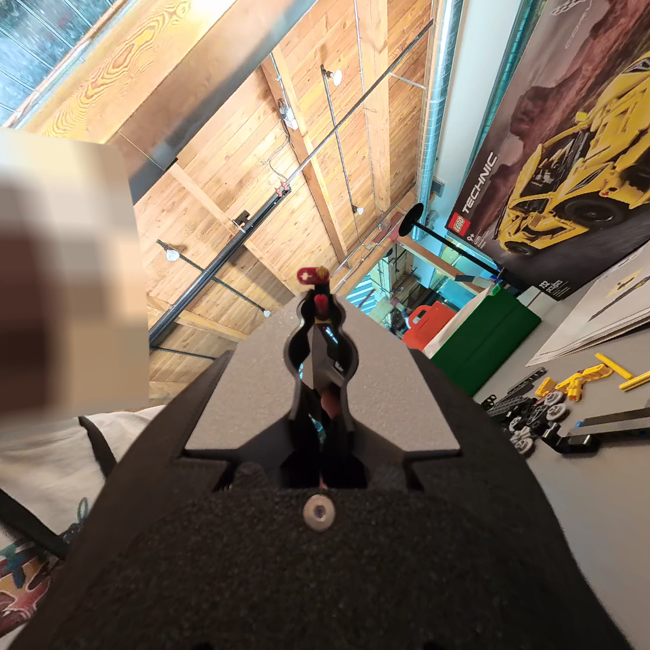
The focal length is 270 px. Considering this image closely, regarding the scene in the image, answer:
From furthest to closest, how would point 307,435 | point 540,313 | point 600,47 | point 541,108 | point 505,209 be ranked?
point 540,313 > point 505,209 > point 541,108 > point 600,47 > point 307,435

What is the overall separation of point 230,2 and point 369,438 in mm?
2506

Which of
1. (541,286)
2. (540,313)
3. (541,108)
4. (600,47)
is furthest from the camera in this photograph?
(540,313)

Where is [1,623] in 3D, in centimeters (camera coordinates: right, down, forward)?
(-19.5, 18.0, 16.4)

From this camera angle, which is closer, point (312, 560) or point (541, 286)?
point (312, 560)

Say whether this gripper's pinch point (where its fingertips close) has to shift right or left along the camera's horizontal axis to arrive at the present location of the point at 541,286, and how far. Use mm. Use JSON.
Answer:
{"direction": "right", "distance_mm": 408}

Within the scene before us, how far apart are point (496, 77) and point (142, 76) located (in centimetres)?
412.3

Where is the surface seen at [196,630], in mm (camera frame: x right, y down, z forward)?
(-18, 42, 38)

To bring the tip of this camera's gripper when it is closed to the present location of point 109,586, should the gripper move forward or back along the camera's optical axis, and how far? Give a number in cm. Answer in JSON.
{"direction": "back", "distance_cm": 11.1}

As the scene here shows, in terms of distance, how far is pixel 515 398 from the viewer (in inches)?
12.53

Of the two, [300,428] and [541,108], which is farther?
[541,108]

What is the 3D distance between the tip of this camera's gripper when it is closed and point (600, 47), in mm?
427

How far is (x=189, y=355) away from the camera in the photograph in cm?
425.9

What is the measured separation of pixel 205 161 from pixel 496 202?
291.0 cm

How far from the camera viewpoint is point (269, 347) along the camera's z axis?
96mm

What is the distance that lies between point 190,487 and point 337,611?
3.6 cm

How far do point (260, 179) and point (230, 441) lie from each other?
141.92 inches

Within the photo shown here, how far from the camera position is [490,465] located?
6.1cm

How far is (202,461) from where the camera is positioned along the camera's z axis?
0.062m

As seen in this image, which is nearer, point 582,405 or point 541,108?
point 582,405

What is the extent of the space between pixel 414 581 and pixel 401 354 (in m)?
0.060

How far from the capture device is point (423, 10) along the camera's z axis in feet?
10.783

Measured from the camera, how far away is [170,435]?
0.068m

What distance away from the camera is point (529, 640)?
3.7 cm

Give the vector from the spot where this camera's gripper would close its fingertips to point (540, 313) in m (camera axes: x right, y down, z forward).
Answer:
(0.452, -0.009, 0.419)

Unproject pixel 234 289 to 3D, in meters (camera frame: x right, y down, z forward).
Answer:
(-1.306, -0.513, 3.919)

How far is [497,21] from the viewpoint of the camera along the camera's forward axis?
3.034m
